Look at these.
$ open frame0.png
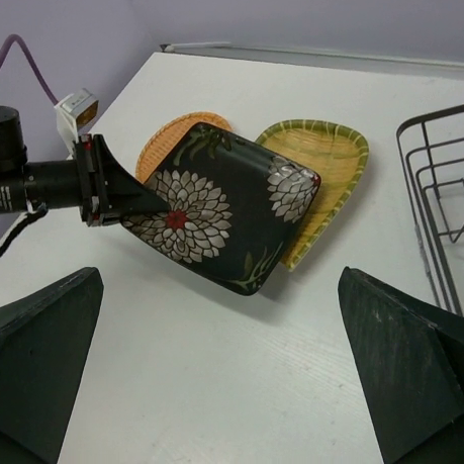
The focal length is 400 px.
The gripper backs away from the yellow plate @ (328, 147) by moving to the left.
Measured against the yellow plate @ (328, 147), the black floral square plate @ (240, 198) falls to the left in the image.
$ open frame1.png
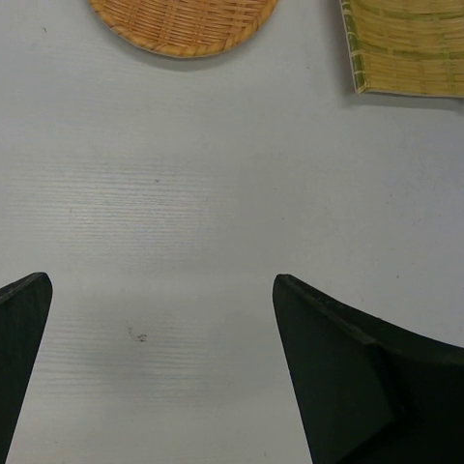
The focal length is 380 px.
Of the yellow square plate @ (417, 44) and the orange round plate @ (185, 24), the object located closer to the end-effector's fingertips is the orange round plate.
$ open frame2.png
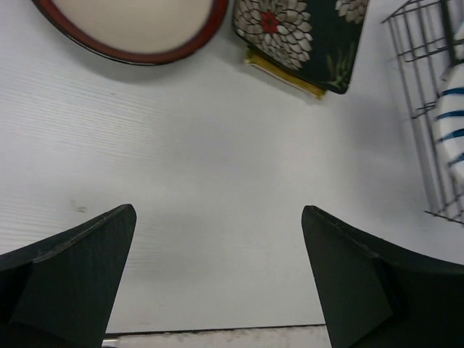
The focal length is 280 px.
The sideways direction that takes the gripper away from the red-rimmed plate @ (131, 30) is right.
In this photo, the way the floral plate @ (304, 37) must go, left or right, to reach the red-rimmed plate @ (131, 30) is left.
